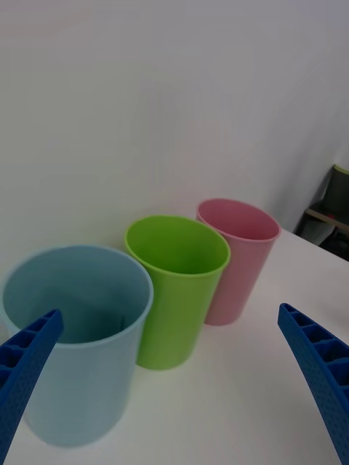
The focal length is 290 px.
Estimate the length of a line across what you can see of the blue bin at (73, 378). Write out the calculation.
Actual size ≈ 25.6 cm
Edges: (64, 247), (106, 432)
Size in the image = √((106 - 64)² + (432 - 247)²) = 190 px
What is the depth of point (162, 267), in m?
0.555
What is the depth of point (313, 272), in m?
0.799
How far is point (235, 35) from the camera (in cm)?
55.6
